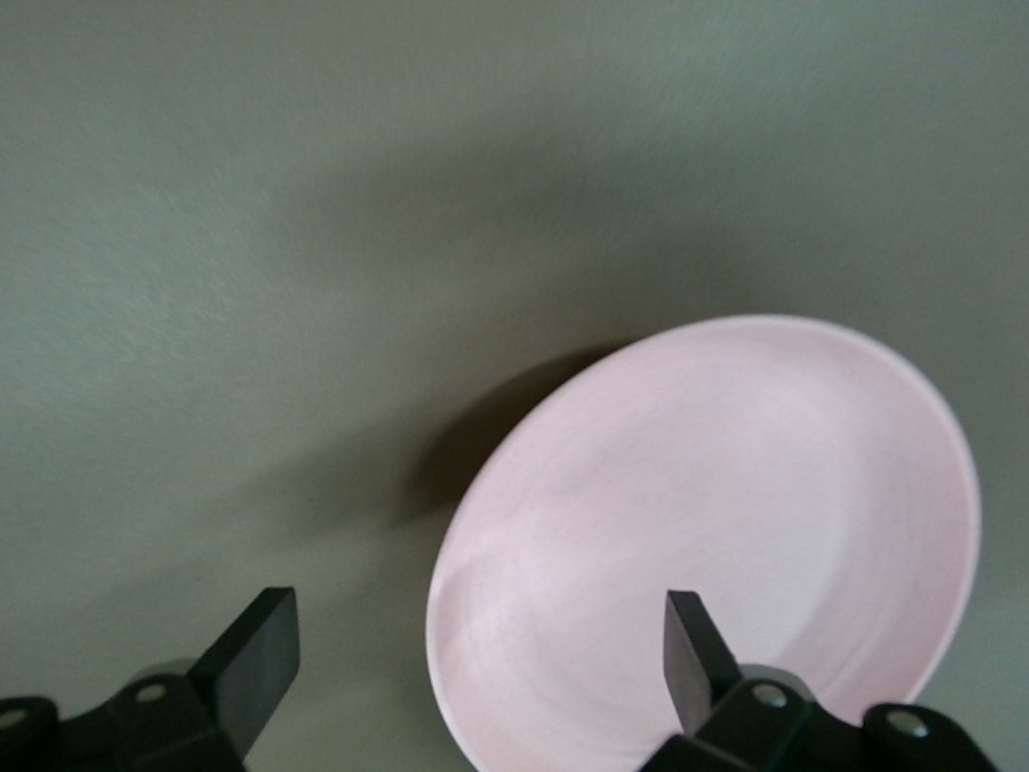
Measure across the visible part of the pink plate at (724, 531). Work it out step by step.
Physical size ≈ 19.5 cm
Edge pixels: (428, 599), (976, 478)
Apparent size = √((976 − 428)² + (599 − 478)²) = 561 px
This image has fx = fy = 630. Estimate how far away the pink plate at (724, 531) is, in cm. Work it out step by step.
Distance = focal length × physical size / apparent size = 630 × 19.5 / 561 = 21.9 cm
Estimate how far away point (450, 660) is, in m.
0.21
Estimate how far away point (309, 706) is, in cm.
22.7
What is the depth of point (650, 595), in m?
0.24
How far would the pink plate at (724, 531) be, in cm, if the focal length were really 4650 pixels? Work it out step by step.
Distance = focal length × physical size / apparent size = 4650 × 19.5 / 561 = 161.6 cm
